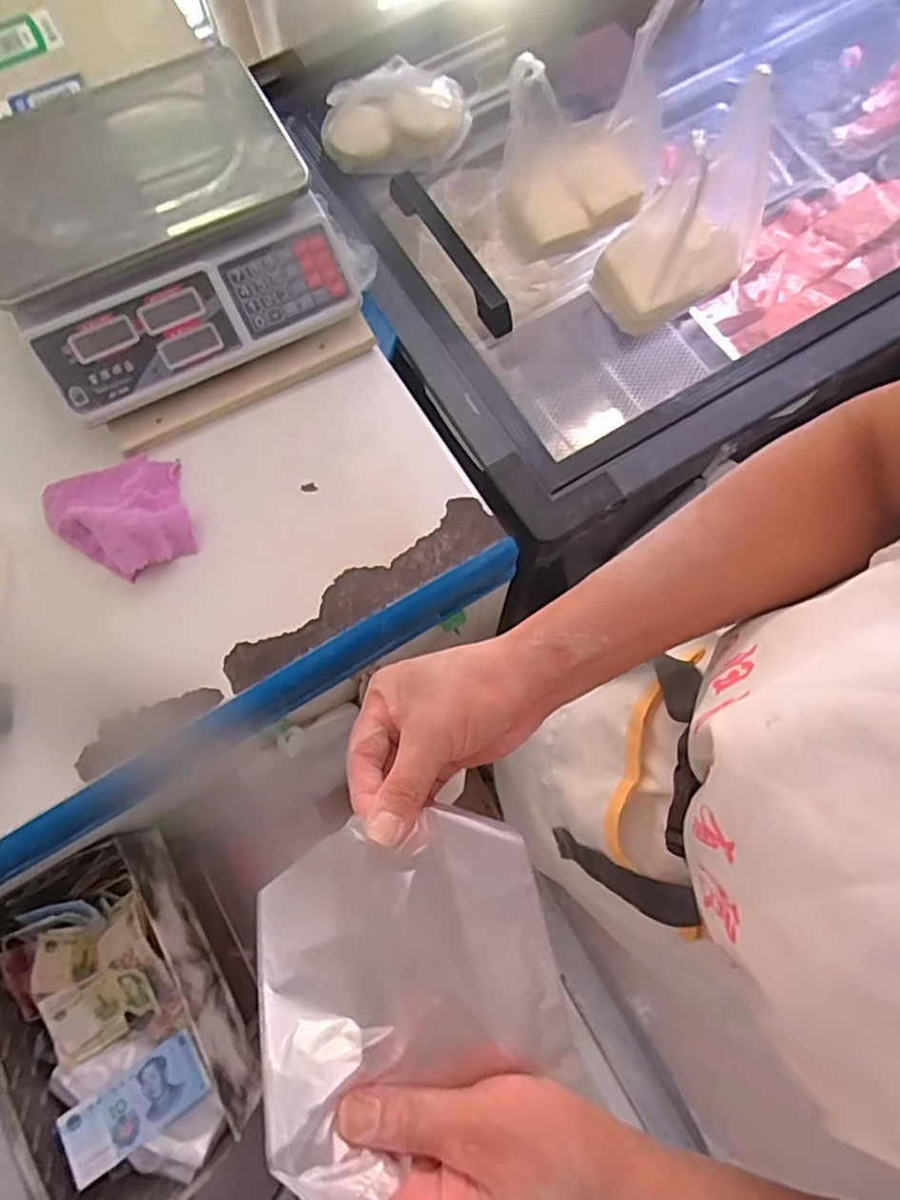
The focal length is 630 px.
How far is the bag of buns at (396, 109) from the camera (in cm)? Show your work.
Edges: (322, 121), (472, 120)
Real size ≈ 19.6 cm
Apparent size = sqrt((472 - 322)^2 + (121 - 120)^2) = 150 px
Distance = focal length * real size / apparent size = 630 * 19.6 / 150 = 82.3 cm
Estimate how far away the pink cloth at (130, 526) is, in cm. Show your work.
Edges: (44, 515), (181, 472)
Real size ≈ 14.5 cm
Apparent size = sqrt((181 - 44)^2 + (515 - 472)^2) = 144 px
Distance = focal length * real size / apparent size = 630 * 14.5 / 144 = 63.4 cm
